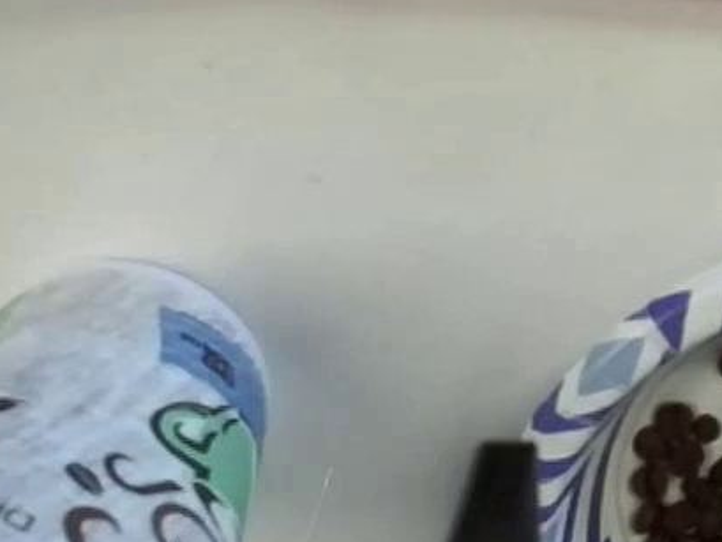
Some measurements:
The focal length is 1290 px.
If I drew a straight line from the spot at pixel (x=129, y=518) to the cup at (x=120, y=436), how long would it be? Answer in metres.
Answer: 0.020
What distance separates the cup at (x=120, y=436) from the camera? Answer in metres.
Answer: 0.232
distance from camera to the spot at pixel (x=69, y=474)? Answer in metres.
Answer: 0.216
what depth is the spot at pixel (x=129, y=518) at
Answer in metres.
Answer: 0.216
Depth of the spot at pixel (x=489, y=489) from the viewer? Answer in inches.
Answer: 5.5
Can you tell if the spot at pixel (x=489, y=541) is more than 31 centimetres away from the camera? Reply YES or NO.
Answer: NO
